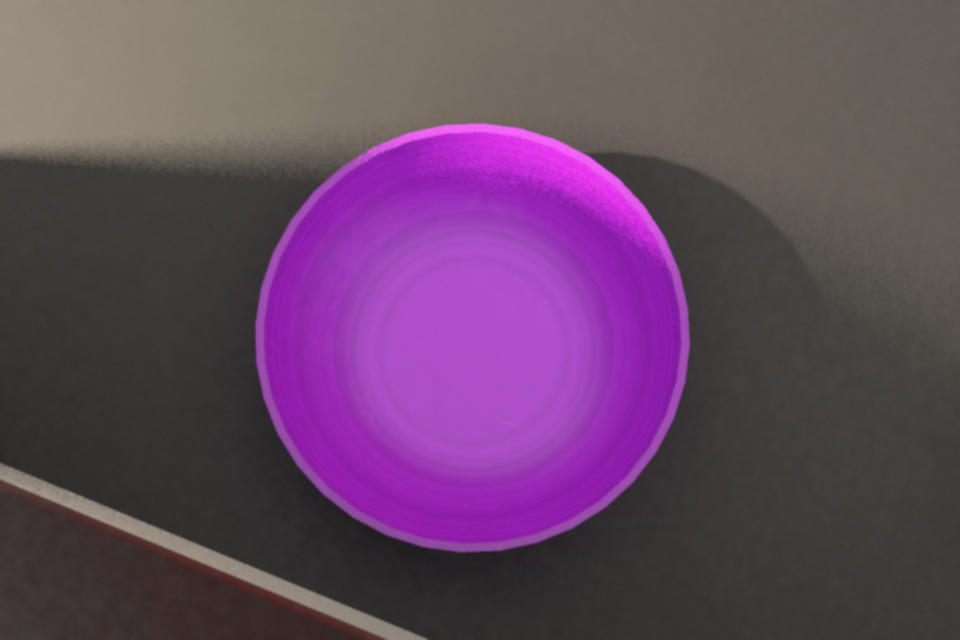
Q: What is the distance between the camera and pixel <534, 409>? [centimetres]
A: ~93.3cm
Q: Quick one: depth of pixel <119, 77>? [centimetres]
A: ~96.2cm
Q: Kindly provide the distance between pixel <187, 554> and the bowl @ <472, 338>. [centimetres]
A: ~21.1cm
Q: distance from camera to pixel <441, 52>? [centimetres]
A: ~96.3cm
